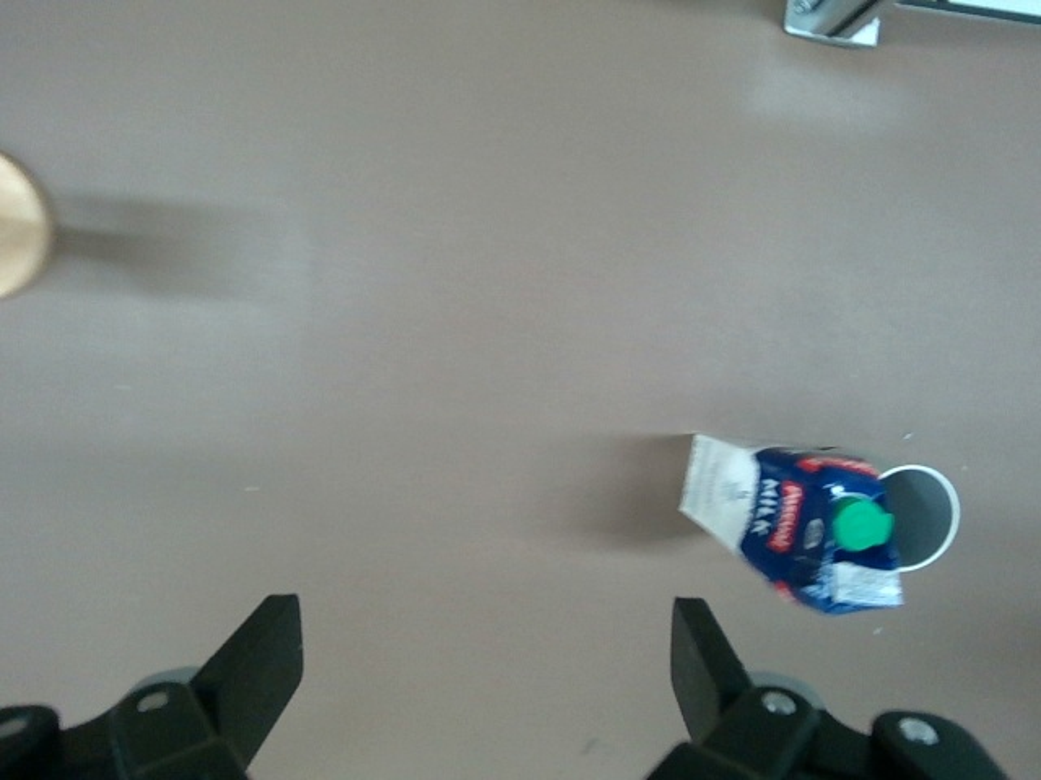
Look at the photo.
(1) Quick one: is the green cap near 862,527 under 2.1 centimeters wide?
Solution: no
